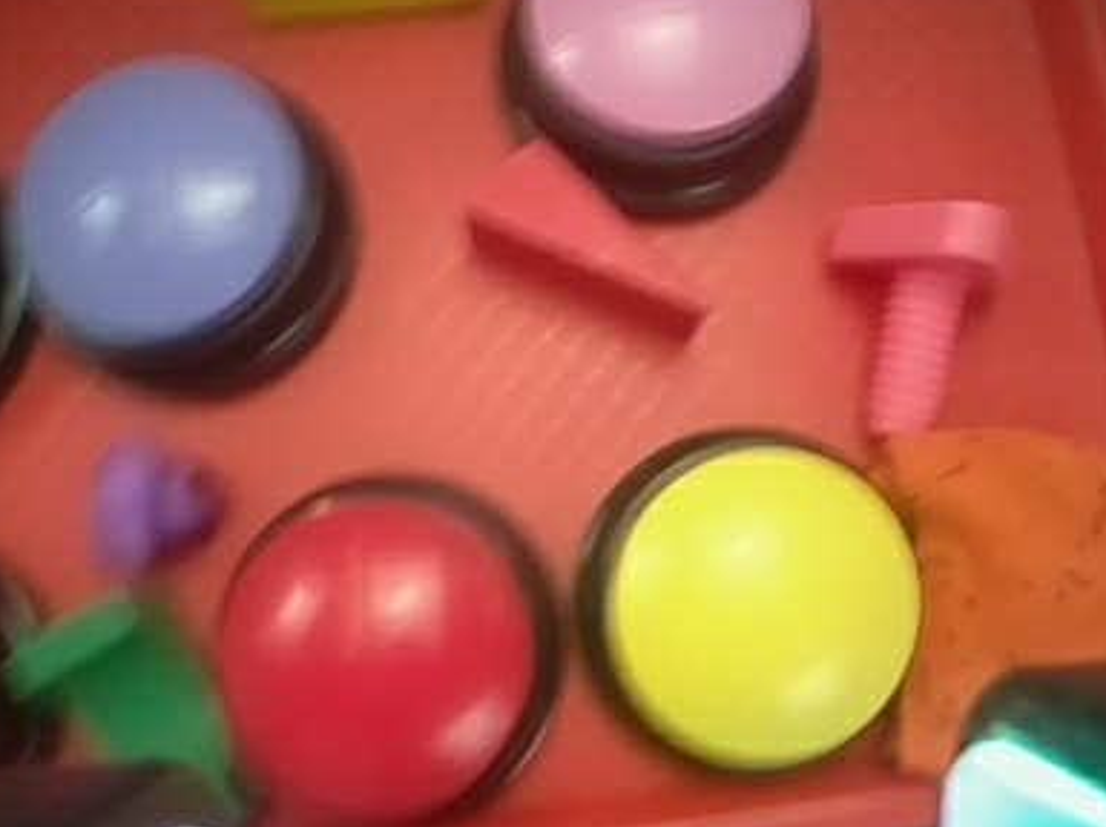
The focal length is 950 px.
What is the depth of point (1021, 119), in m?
0.286
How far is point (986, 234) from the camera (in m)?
0.256
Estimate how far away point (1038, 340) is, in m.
0.275
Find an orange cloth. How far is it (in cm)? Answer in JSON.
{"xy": [1058, 552], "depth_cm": 24.9}
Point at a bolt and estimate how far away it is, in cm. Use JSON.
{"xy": [932, 271], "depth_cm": 26.2}
